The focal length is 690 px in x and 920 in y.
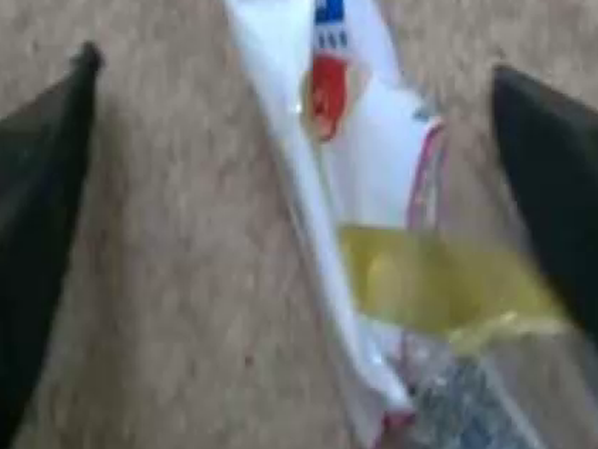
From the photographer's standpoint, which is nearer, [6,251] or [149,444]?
[6,251]

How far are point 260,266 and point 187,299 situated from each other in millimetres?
14

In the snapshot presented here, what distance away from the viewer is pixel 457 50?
0.147m

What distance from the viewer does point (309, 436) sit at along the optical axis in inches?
4.83

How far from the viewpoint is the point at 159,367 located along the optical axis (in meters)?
0.120

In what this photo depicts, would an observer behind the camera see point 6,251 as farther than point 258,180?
No

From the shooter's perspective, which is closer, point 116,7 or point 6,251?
point 6,251

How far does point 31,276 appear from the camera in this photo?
0.091 meters

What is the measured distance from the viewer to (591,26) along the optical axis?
155 millimetres

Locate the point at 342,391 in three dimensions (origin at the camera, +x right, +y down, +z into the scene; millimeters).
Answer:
(7, 21, 124)

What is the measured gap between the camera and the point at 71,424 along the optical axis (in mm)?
115

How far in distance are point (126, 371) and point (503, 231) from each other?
0.074 metres

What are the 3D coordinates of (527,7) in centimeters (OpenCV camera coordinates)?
(5.0, -3.6, 15.4)

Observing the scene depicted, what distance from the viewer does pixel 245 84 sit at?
0.136 metres

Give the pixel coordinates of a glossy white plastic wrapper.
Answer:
(330,143)

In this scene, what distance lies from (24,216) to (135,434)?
4.0cm

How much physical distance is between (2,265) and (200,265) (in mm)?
47

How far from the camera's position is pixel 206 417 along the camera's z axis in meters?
0.120
